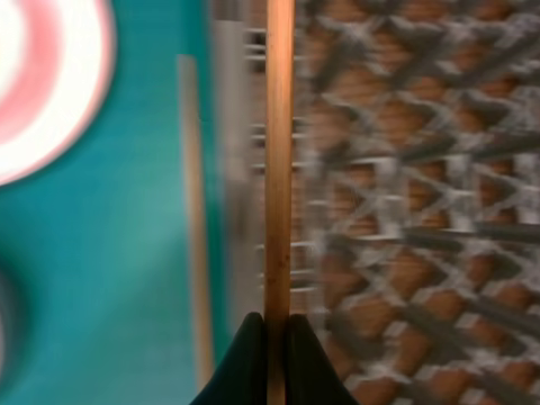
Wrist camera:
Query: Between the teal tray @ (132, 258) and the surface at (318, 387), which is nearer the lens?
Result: surface at (318, 387)
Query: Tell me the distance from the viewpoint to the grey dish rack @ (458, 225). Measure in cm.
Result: 25.5
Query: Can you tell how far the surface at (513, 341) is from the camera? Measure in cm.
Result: 25.7
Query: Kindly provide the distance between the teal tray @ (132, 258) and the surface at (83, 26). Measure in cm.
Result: 14.9
